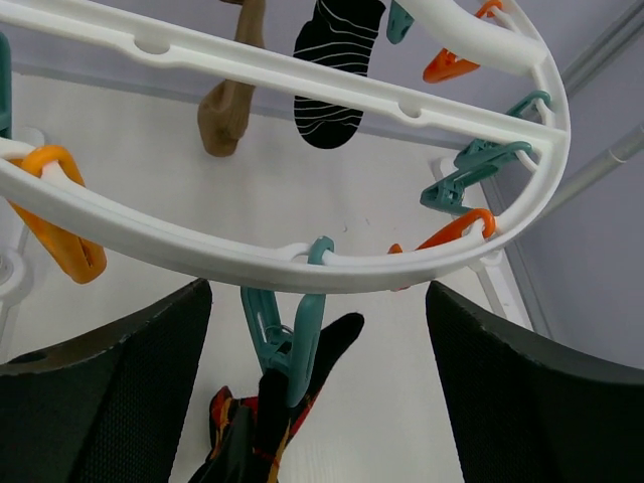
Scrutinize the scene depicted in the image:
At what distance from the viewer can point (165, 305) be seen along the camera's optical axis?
0.373ft

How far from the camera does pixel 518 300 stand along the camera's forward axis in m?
0.61

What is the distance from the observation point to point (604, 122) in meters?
0.62

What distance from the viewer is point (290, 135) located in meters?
0.62

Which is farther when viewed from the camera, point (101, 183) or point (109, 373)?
point (101, 183)

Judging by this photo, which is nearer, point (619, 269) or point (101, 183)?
point (101, 183)

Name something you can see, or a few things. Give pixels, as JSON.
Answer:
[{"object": "teal clip", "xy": [287, 337]}, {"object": "black-white striped sock", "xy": [336, 39]}, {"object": "brown sock", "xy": [229, 101]}, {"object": "red-orange diamond sock", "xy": [252, 434]}]

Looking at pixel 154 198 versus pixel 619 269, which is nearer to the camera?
pixel 154 198

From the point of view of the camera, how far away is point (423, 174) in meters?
0.68

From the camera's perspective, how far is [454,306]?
116 mm

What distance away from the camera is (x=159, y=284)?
43.8cm

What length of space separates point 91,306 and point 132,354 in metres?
0.37

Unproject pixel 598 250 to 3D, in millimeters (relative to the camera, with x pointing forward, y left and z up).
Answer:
(617, -435, -14)

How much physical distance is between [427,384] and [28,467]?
1.597ft

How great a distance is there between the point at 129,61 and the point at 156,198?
21.6cm

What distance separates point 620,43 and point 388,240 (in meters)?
0.47

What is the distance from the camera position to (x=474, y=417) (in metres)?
0.10

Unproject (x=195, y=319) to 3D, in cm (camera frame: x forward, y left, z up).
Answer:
(13.2, 4.3, -2.6)
